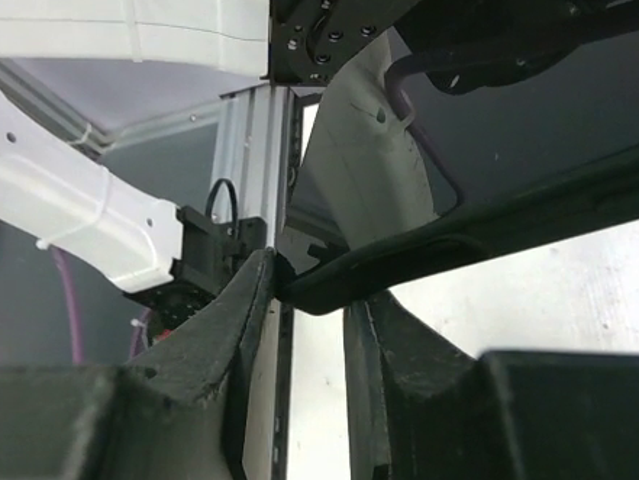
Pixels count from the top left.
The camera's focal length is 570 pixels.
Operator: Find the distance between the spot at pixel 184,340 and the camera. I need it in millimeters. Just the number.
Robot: 91
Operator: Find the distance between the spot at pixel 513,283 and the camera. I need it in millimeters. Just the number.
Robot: 481
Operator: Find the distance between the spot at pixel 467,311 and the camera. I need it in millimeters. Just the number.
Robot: 488
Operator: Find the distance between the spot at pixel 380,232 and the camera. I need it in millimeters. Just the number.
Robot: 99
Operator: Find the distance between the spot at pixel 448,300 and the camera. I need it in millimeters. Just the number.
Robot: 498
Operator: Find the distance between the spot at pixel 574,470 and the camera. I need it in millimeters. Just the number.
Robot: 31
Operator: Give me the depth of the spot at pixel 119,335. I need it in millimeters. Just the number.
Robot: 635
